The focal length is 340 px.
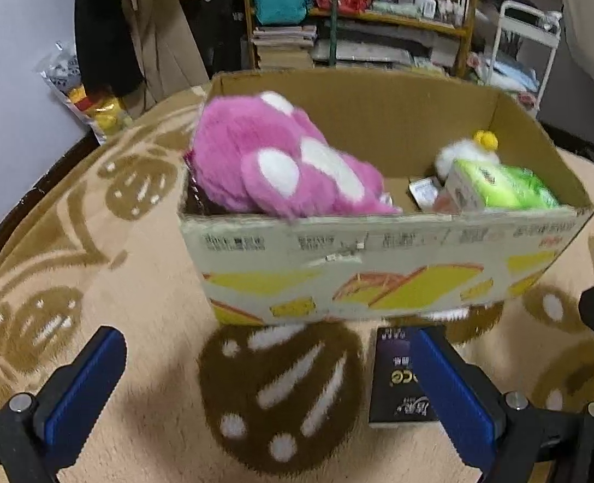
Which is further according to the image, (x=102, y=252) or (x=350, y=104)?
(x=102, y=252)

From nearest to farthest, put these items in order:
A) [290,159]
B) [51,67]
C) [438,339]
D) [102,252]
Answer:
[438,339] → [290,159] → [102,252] → [51,67]

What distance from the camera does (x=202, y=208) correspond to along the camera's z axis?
14.9cm

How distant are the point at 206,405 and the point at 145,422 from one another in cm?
4.3

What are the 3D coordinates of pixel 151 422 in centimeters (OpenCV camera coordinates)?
(-9.0, 11.7, 17.8)

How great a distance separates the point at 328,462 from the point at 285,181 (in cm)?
16.5

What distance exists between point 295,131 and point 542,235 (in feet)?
0.506

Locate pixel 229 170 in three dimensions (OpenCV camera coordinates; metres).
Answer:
(-0.025, -0.026, 0.122)

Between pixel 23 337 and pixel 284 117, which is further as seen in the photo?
pixel 23 337

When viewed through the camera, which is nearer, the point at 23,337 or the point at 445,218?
the point at 445,218

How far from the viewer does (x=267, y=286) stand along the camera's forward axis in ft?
0.577

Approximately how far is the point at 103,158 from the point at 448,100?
0.401 meters

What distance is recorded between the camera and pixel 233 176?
0.122 m

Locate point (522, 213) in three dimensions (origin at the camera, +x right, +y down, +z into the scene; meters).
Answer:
(0.113, -0.013, 0.141)

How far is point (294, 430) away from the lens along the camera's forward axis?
184 mm

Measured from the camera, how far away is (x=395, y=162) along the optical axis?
11.59 inches

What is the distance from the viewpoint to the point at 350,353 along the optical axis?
21.5cm

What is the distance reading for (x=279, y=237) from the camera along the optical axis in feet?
0.463

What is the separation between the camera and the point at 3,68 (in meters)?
0.594

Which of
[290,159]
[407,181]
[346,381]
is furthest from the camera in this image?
[407,181]

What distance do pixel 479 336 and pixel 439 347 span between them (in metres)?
0.160

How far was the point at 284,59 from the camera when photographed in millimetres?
945

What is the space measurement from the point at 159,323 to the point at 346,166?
168 millimetres
